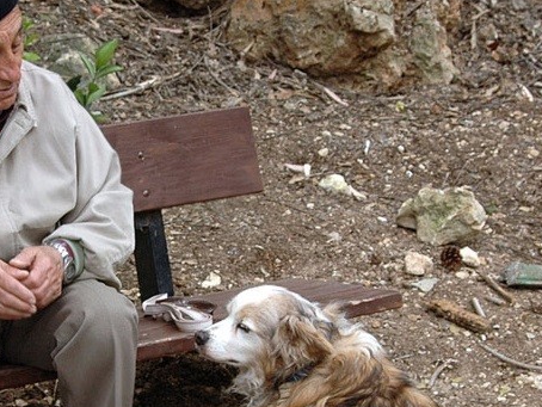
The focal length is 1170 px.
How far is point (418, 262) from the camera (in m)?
5.82
